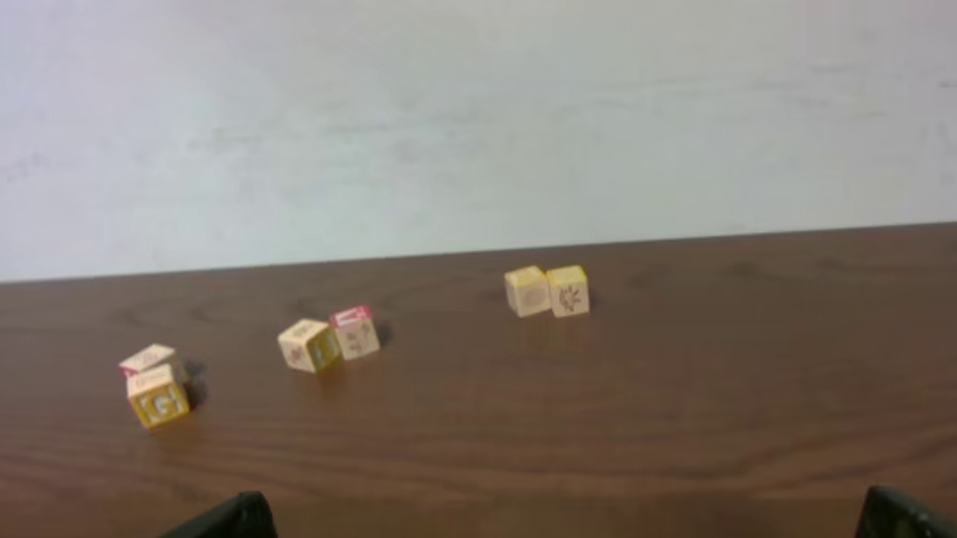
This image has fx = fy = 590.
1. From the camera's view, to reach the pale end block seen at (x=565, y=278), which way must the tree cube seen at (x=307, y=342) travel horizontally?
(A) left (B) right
B
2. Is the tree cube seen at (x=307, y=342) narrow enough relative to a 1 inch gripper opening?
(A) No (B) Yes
A
